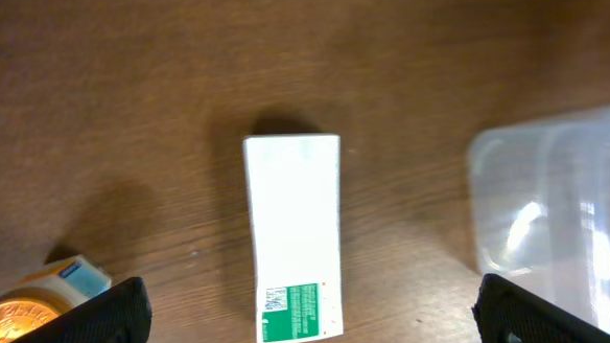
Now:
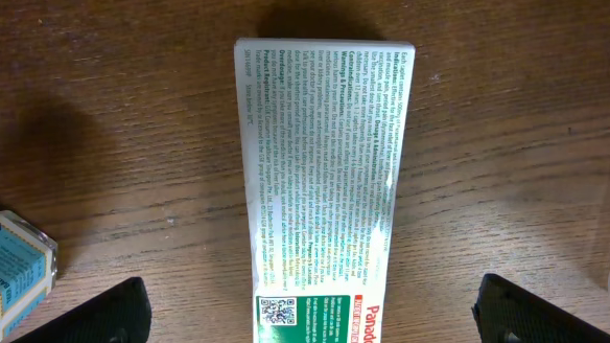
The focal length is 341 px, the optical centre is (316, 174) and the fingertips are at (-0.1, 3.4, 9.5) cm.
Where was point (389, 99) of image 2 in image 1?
[330, 167]
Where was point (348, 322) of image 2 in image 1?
[319, 303]
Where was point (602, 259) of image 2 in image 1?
[472, 255]
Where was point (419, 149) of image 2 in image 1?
[350, 191]
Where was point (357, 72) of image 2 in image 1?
[311, 152]
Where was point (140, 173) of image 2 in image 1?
[175, 221]
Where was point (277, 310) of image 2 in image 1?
[273, 298]
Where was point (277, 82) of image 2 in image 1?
[268, 159]
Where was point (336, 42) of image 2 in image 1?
[298, 135]
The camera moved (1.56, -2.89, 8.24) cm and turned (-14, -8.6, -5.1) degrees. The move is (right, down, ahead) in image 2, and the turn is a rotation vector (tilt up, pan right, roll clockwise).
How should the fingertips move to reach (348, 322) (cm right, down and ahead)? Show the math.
Match in image 1: (319, 303)
Lens distortion: small
With the camera's turn undone = (319, 303) rotated by (14, 8.6, 5.1) degrees = (362, 217)
Disparity in y = 217 - 322 = -105 px
Pixels from centre = 217 - 174 = 43 px
Depth = (focal length × move down - pixels from centre × move ahead) / disparity = (341 × (-2.89) - 43 × 8.24) / (-105) = (-985.49 - 354.32) / (-105) = -1339.81 / (-105) = 12.8 cm
Right of the camera = (x - centre x) × depth / focal length = (348 - 316) × 12.8 / 341 = 1.2 cm
Down from the camera = (y - centre y) × depth / focal length = (322 - 174) × 12.8 / 341 = 5.6 cm
From the fingertips = (right, down, depth) - fingertips = (1.2, 5.6, 12.8) - (-0.1, 3.4, 9.5) = (1.3, 2.2, 3.3) cm
Is that point where the fingertips would close? no
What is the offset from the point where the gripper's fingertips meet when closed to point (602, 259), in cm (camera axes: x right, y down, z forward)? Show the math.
Match in image 1: (472, 255)
Lens distortion: small
With the camera's turn undone = (472, 255) rotated by (14, 8.6, 5.1) degrees = (528, 190)
Disparity in x = 528 - 602 = -74 px
Pixels from centre = 528 - 316 = 212 px
Depth = (focal length × move right - pixels from centre × move ahead) / disparity = (341 × 1.56 - 212 × 8.24) / (-74) = (531.96 - 1746.88) / (-74) = -1214.92 / (-74) = 16.4 cm
Right of the camera ≈ 13.9 cm
Down from the camera ≈ 4.2 cm
From the fingertips = (right, down, depth) - fingertips = (13.9, 4.2, 16.4) - (-0.1, 3.4, 9.5) = (14.0, 0.8, 6.9) cm
Is that point where the fingertips would close? no
